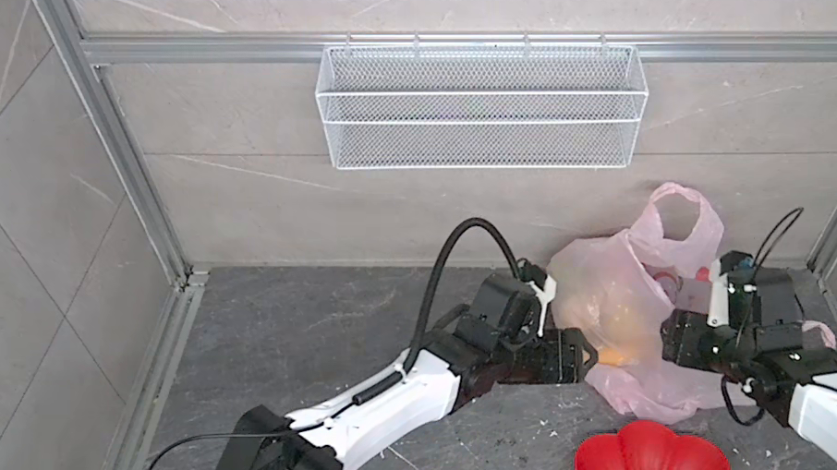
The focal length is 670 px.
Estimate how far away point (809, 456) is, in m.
0.990
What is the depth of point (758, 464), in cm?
98.3
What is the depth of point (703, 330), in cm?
80.5
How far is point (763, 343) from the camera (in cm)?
68.1
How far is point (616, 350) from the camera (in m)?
1.063
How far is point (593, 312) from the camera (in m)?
1.059
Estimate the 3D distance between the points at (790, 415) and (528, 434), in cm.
44.9
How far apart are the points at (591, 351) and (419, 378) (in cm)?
30.3
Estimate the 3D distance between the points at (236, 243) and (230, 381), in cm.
28.5
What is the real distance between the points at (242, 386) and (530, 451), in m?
0.466
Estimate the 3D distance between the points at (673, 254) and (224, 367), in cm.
74.3
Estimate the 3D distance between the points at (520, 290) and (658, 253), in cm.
42.2
